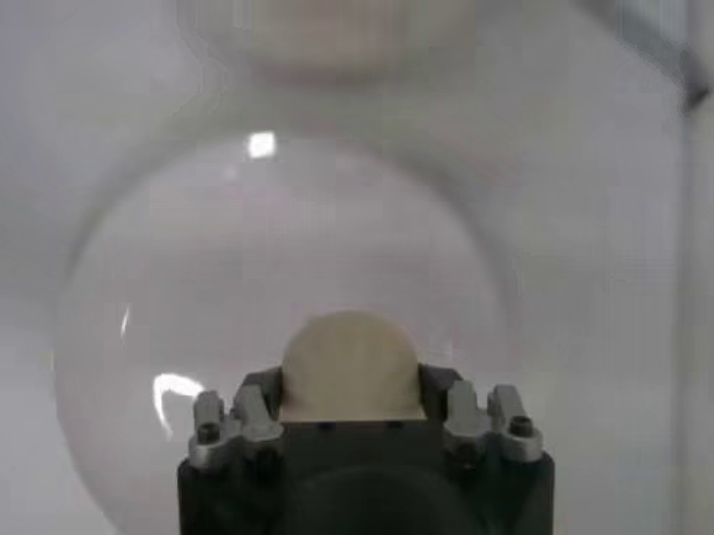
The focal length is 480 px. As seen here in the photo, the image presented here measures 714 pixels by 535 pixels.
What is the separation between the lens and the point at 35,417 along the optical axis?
1.062ft

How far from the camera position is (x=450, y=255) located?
0.352 meters

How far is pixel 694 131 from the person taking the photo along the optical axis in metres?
0.387

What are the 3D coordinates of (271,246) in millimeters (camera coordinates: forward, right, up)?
(342, -61, 15)

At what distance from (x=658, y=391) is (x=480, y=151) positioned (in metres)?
0.226

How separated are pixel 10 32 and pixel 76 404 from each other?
10.56 inches

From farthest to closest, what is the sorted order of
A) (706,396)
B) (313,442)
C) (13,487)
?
(706,396) > (13,487) > (313,442)

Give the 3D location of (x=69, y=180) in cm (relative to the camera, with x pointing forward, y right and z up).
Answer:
(33.5, -20.5, 6.1)

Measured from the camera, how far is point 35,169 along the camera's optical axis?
33.3 cm

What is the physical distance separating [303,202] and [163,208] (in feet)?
0.314

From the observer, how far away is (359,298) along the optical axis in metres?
0.346

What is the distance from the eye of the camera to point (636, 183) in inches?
14.90

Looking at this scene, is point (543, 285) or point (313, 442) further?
point (543, 285)

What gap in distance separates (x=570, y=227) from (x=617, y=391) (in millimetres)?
128

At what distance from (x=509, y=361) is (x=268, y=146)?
0.231 meters

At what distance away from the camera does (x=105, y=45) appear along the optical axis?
1.124 ft

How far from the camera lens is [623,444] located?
1.195ft

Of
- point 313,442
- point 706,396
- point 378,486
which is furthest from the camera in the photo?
point 706,396

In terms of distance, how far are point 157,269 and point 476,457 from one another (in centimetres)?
25.8

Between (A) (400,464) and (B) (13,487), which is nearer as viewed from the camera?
(A) (400,464)

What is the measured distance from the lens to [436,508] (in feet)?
0.394

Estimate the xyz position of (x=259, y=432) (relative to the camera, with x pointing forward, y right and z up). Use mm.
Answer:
(150, -31, -52)

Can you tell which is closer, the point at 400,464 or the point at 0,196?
the point at 400,464
